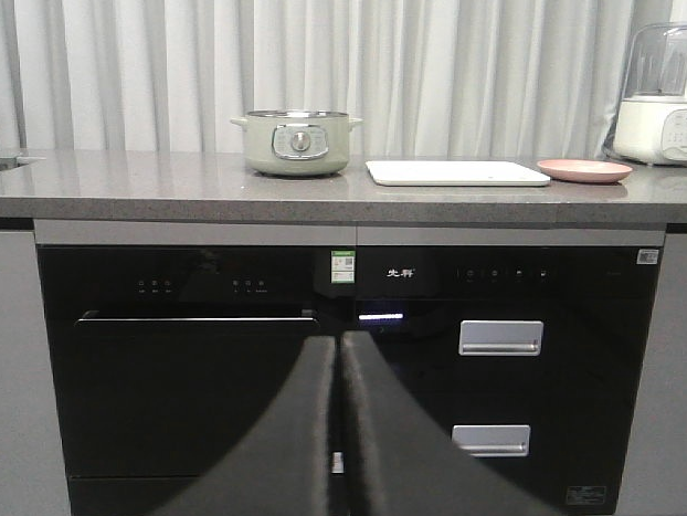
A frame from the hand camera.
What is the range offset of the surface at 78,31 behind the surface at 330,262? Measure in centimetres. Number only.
43.6

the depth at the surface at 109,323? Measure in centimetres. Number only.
103.7

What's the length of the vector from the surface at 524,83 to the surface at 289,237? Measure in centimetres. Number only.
94.8

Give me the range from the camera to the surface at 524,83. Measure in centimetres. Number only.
157.3

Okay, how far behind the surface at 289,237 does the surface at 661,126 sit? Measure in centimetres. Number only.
29.5

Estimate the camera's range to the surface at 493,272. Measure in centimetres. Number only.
100.8

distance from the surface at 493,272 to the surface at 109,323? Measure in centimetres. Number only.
71.9

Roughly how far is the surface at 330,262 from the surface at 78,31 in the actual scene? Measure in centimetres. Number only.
104.2

